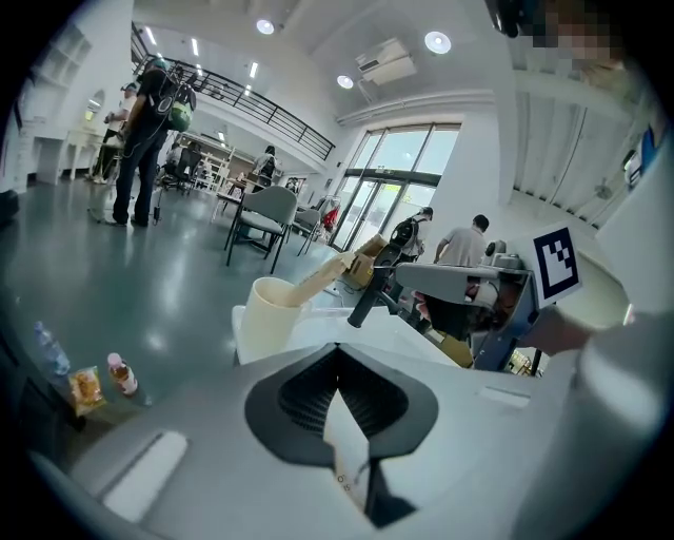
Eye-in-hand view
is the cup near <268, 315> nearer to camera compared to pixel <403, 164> Yes.
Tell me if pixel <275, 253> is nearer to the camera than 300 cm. Yes.
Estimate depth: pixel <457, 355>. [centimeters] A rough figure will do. Roughly 176 cm.
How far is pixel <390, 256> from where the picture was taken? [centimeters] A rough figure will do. Roughly 207 cm.
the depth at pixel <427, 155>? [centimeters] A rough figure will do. Roughly 316 cm.
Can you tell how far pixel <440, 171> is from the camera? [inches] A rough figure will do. Roughly 113 in.
